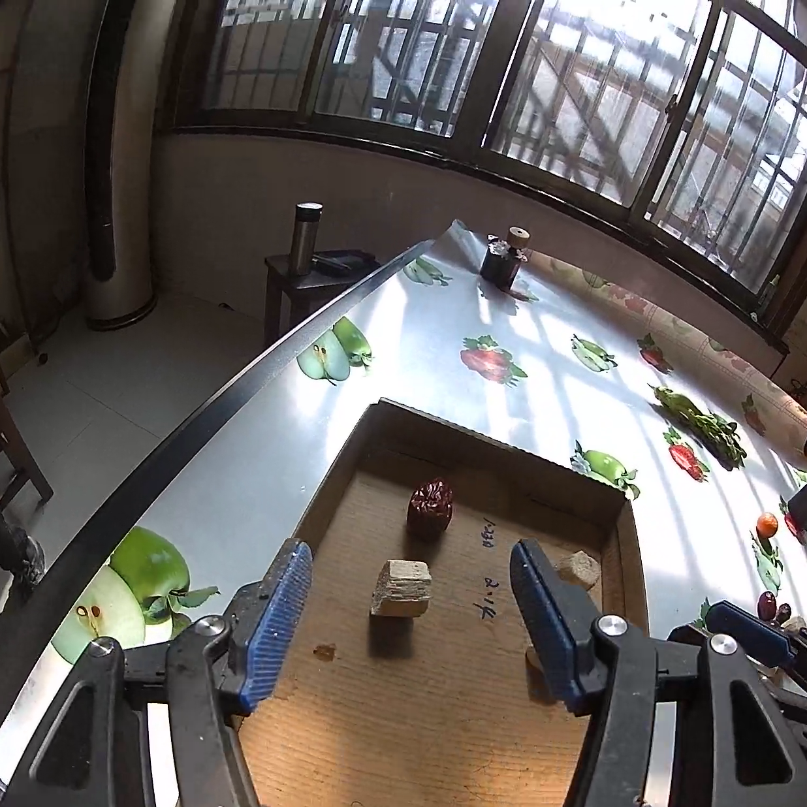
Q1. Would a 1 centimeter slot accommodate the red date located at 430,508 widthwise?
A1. No.

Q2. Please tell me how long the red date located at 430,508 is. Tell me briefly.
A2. I'd say 3.8 centimeters.

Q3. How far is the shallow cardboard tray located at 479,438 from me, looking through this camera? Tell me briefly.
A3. That's 26.5 centimeters.

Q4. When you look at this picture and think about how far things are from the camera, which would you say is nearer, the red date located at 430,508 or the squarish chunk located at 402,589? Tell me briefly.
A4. Pretty sure it's the squarish chunk.

